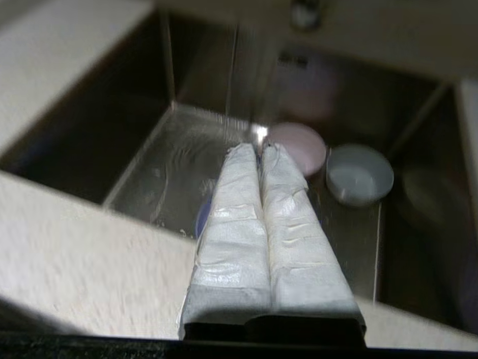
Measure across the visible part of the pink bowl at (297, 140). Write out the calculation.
Actual size ≈ 11.9 cm
Endpoints: (280, 123), (322, 166)
Size in the image = √((322 − 280)² + (166 − 123)²) = 60 px
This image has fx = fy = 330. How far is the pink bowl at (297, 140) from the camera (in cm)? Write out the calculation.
Depth = focal length × actual size / size in the image = 330 × 11.9 / 60 = 65.5 cm
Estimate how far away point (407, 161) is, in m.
0.570
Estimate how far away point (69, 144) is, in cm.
46.0
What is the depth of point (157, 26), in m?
0.590
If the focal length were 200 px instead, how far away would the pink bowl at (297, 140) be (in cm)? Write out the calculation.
Depth = focal length × actual size / size in the image = 200 × 11.9 / 60 = 39.7 cm
